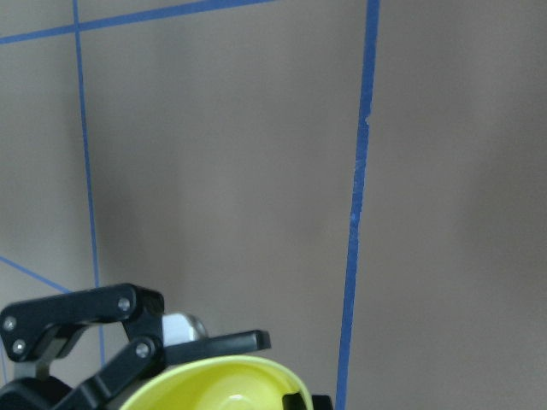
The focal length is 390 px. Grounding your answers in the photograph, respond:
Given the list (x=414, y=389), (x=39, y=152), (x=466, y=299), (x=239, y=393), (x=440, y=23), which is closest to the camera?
(x=239, y=393)

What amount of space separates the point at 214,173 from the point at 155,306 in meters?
0.264

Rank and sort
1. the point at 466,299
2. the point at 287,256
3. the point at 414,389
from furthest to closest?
the point at 287,256
the point at 414,389
the point at 466,299

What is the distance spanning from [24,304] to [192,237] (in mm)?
286

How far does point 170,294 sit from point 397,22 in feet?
1.294

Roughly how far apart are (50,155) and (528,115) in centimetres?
61.6

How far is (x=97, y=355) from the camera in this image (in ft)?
2.083

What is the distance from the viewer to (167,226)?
1.569 feet

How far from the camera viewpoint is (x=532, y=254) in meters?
0.269

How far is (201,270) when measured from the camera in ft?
1.505

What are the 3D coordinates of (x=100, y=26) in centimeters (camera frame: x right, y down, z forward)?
(-21.3, -21.8, 48.4)

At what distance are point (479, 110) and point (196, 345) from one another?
24.2 cm

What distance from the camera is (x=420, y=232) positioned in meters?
0.309

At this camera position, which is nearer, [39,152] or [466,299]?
[466,299]

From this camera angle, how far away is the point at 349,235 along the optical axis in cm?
34.3

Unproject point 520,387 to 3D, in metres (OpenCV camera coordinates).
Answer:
(0.180, 0.135, 0.287)

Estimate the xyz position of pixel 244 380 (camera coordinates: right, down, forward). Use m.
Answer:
(-0.011, 0.068, 0.150)

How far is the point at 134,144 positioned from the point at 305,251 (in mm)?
260

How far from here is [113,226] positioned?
0.544m

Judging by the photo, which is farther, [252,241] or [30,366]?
[252,241]

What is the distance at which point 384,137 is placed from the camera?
0.312 m

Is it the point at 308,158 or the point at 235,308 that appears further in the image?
the point at 235,308

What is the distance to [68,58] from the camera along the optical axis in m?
0.533
